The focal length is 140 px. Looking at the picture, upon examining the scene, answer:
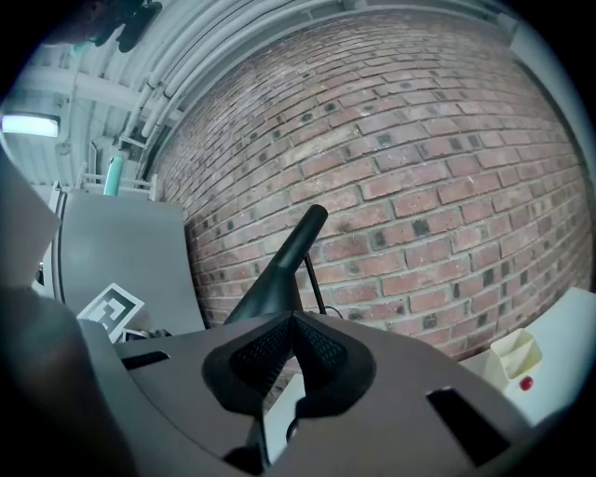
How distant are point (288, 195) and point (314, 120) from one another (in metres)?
0.25

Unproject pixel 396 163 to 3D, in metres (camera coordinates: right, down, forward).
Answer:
(0.237, -0.183, 0.269)

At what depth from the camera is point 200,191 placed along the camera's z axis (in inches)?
22.30

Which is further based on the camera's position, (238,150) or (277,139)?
(238,150)

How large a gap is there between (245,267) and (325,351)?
43.0cm

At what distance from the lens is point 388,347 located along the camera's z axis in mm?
52

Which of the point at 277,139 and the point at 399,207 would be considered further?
the point at 277,139

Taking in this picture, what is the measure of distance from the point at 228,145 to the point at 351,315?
2.432ft

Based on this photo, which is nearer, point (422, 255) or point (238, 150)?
point (422, 255)

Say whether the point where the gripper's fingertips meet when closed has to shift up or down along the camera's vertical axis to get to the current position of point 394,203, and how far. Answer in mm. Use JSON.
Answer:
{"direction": "up", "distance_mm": 137}

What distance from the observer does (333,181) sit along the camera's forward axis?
1.091 feet

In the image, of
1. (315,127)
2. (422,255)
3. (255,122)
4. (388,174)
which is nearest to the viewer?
(422,255)

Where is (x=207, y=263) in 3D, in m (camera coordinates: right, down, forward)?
(-0.385, 0.097, 0.547)

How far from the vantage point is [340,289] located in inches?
13.05

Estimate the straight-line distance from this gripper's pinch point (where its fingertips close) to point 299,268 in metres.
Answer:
0.27

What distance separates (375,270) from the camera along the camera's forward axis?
0.30 metres

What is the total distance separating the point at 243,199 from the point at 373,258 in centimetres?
42.9

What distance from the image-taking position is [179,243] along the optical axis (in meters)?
0.48

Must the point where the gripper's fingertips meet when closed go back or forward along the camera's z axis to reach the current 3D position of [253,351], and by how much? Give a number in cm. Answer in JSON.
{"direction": "back", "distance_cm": 4.4}

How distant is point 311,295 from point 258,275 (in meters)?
0.18

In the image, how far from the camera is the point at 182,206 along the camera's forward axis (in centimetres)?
64.4

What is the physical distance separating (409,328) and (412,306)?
60mm

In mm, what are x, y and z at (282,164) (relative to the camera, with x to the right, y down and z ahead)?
(-41, -227, 389)

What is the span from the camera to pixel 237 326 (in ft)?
0.26

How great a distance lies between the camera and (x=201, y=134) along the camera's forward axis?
1.952 feet

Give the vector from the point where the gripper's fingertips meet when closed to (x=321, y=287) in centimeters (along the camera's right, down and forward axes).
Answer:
(7.2, 6.8, 24.4)

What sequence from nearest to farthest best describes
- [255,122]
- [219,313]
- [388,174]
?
[388,174], [255,122], [219,313]
